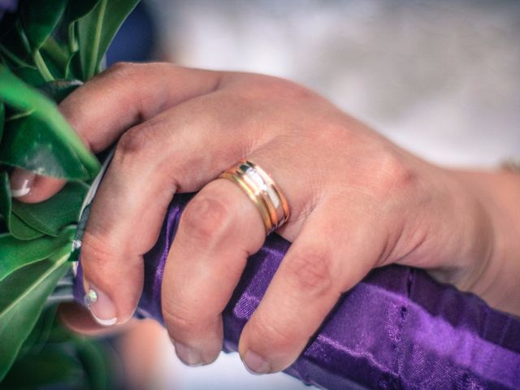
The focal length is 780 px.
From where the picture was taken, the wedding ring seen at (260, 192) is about 20.4 centimeters away.
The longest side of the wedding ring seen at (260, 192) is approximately 2.0 centimeters.
